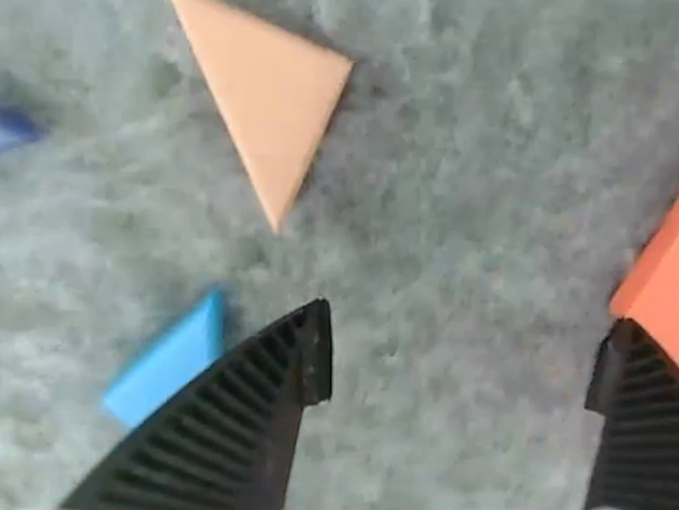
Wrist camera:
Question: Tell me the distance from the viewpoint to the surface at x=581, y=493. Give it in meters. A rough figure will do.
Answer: Estimated at 0.16 m.

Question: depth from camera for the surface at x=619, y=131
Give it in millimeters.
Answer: Estimated at 120 mm.

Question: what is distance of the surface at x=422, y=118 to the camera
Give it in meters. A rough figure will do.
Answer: I'd say 0.12 m.

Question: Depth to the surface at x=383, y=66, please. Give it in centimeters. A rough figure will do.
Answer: Looks like 12 cm.

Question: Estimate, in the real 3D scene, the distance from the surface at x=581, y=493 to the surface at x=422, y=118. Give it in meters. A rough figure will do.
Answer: ~0.10 m

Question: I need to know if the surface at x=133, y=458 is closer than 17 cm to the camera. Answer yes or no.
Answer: Yes

